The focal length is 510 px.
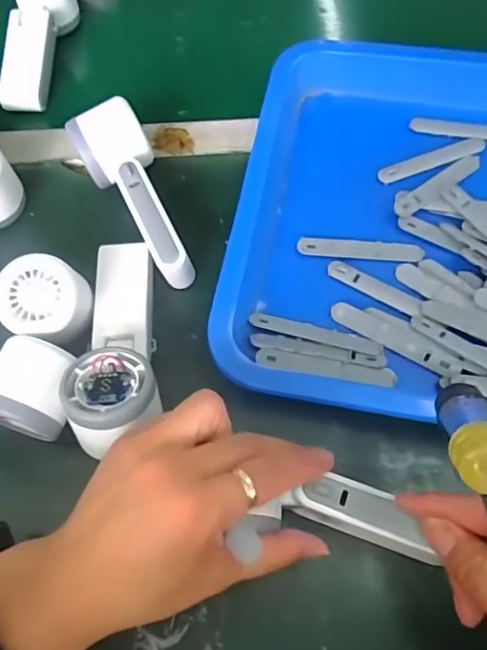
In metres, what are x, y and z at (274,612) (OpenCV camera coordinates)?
(0.018, 0.172, 0.304)

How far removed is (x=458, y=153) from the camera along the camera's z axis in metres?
0.441

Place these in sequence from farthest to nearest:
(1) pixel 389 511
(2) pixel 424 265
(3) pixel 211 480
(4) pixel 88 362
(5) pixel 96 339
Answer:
(2) pixel 424 265 > (5) pixel 96 339 > (4) pixel 88 362 > (1) pixel 389 511 > (3) pixel 211 480

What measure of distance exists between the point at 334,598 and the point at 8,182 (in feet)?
1.259

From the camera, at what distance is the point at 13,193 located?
16.30 inches

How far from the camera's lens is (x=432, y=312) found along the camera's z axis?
0.374m

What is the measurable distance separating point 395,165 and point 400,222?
58 mm

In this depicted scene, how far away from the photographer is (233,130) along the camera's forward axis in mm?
473

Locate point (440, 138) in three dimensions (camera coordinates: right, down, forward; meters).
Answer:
(0.169, -0.160, 0.452)

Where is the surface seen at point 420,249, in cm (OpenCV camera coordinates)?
(13.6, -5.8, 40.3)

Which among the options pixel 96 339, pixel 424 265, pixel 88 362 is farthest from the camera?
pixel 424 265

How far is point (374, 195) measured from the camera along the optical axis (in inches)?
16.93

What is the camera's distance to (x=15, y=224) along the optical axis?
441 millimetres

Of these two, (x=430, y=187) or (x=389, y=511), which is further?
(x=430, y=187)

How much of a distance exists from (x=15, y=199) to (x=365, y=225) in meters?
0.288

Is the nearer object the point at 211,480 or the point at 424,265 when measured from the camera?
the point at 211,480

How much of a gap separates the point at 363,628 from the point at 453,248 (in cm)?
26.8

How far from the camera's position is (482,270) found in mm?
386

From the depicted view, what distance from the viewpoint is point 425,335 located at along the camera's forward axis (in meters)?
0.365

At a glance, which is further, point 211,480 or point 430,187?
point 430,187

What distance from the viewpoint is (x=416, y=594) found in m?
0.301

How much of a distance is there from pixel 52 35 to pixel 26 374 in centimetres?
37.1

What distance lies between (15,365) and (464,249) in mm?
328
